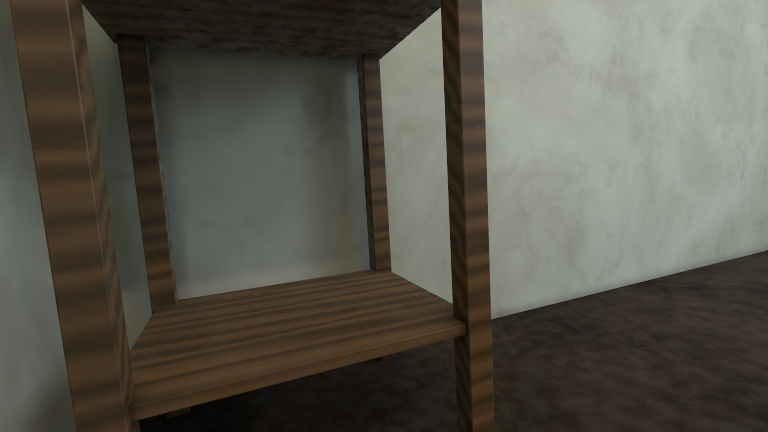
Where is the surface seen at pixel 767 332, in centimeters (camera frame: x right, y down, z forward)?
(116.6, 35.4, 110.4)

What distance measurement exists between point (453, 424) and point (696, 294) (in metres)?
1.294

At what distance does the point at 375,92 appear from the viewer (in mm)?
995

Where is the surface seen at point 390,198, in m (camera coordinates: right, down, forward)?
(0.020, -0.055, 1.134)

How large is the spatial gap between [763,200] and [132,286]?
294.5cm

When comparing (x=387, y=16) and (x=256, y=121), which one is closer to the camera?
(x=387, y=16)

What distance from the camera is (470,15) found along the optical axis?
0.586 metres

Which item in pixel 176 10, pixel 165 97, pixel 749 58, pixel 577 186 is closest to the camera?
pixel 176 10

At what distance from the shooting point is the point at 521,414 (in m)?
0.798

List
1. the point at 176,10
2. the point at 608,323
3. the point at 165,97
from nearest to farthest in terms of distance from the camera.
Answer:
the point at 176,10
the point at 165,97
the point at 608,323

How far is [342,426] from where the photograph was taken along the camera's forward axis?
794 millimetres

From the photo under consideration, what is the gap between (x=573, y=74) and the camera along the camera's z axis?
1393 mm

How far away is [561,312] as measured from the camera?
4.424ft

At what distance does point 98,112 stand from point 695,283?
2210 mm

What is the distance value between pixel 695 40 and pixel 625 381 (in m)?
1.665

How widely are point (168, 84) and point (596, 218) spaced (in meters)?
1.568

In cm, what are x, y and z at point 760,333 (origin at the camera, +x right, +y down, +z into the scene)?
(114.1, 35.6, 110.0)

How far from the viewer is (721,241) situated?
1874mm

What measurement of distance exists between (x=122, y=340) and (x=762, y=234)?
2907 mm

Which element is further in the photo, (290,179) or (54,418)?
(290,179)

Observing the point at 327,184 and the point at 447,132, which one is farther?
the point at 327,184

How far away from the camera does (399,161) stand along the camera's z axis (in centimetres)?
113.6

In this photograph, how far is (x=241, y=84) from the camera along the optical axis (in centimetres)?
94.6
